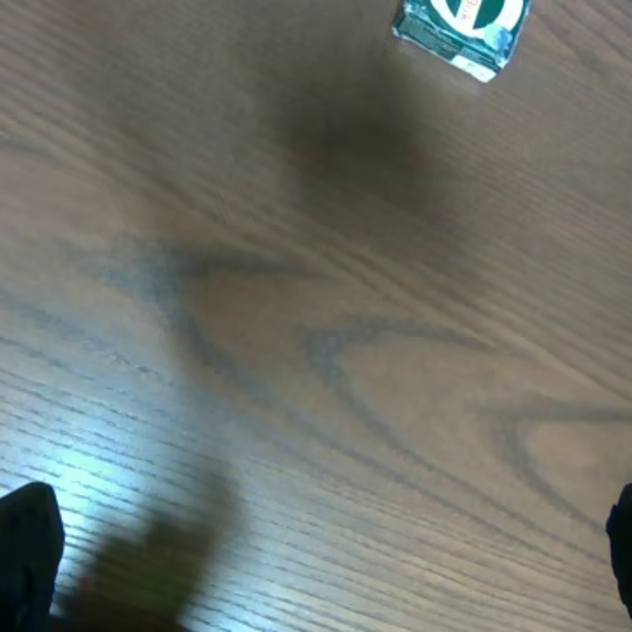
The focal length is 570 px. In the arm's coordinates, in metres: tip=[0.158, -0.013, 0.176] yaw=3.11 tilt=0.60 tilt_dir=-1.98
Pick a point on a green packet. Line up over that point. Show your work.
Green packet: pixel (464, 28)
Spot straight below the gripper: (231, 421)
Offset right in the picture ≈ 0.110 m
Offset up in the picture ≈ 0.200 m
Picture right, in the arm's axes = (cos(yaw), sin(yaw)) = (cos(3.11), sin(3.11)) = (-1.000, 0.032)
Picture up, in the arm's axes = (-sin(yaw), cos(yaw)) = (-0.032, -1.000)
Move = offset right × picture right + offset up × picture up = 0.110 × (-1.000, 0.032) + 0.200 × (-0.032, -1.000) = (-0.116, -0.196) m
Target = tip + move = (0.158, -0.013) + (-0.116, -0.196) = (0.042, -0.209) m
Length of the move = √((-0.116)² + (-0.196)²) = 0.228 m
Lined up before moving (within 0.02 m)? 0.228 ≥ 0.02, so no
